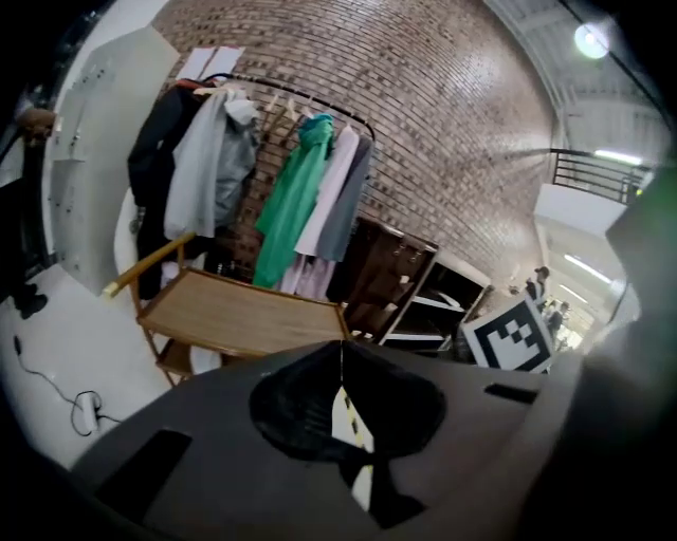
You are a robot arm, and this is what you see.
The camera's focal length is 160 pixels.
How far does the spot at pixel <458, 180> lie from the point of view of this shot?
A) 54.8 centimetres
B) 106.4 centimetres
B
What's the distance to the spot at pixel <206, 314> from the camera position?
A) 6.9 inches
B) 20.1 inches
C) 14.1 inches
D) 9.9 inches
C
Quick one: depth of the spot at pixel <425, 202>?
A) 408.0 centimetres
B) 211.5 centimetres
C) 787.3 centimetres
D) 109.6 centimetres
D
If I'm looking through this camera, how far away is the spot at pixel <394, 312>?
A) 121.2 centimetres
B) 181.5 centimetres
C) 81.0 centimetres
C
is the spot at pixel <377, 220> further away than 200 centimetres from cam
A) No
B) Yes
A
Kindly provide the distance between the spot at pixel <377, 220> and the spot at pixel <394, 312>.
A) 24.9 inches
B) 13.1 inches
A
